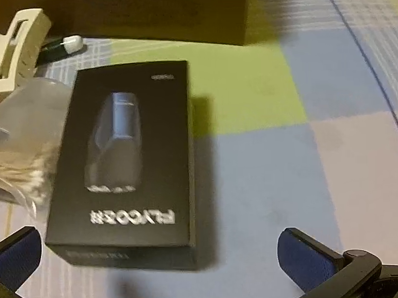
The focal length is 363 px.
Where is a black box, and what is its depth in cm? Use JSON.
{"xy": [123, 158], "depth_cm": 21.4}
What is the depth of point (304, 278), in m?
0.10
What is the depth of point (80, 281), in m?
0.22
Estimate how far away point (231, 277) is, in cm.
20.6
